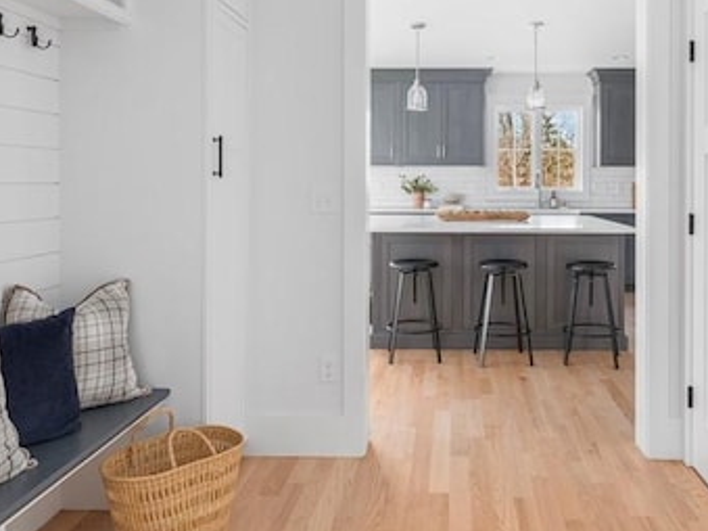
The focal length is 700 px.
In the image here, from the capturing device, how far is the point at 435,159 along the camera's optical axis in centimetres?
780

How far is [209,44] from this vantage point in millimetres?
2617

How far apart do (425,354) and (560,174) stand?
388 centimetres

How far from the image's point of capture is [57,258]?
2697 millimetres

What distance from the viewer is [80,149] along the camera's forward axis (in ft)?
8.74

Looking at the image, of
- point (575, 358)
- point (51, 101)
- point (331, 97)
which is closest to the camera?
point (51, 101)

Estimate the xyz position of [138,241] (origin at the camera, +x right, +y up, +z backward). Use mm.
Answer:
(-792, 98, -2684)

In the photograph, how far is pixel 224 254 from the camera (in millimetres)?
2878

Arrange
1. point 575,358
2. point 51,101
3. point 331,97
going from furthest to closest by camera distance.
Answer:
point 575,358 → point 331,97 → point 51,101

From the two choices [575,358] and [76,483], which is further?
[575,358]

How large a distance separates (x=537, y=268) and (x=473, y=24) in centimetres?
228

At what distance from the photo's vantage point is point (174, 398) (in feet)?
8.95

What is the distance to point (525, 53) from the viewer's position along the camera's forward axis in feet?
22.5

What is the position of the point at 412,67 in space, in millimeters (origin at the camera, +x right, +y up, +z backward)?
(659, 2214, -7618)

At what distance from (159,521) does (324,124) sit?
1686mm

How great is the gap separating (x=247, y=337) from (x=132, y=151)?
0.98m

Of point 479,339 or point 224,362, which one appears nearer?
point 224,362

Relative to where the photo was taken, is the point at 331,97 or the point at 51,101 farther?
the point at 331,97

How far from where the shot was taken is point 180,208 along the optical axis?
2.66 metres

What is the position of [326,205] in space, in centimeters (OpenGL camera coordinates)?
(-12, 27, -312)

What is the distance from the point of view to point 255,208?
10.3 feet

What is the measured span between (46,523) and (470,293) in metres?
3.15

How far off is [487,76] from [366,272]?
5.15m
